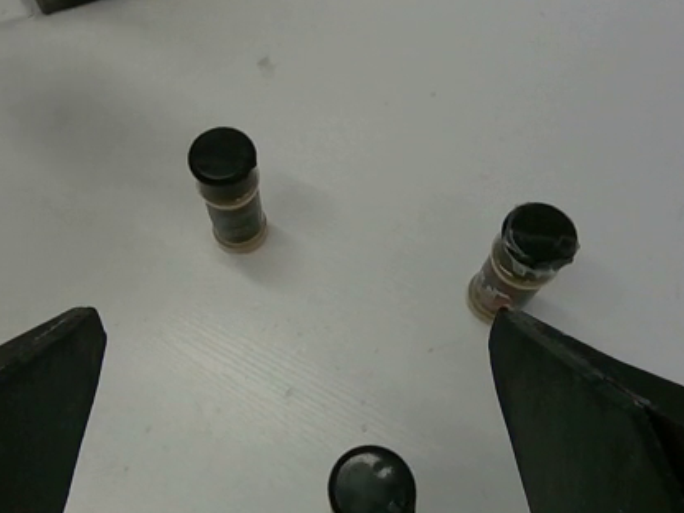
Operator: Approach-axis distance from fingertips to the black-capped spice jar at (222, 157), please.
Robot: 201mm.
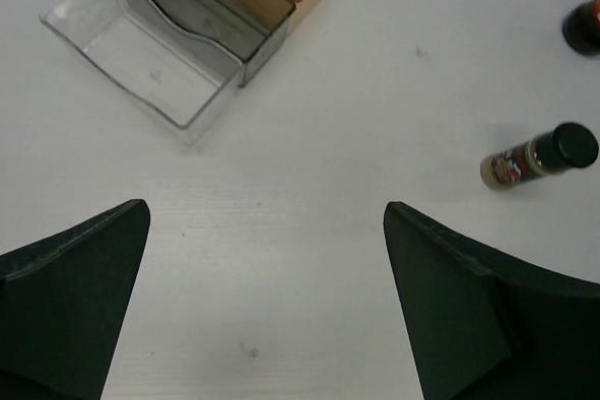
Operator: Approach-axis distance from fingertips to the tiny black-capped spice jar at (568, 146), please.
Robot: 131mm.
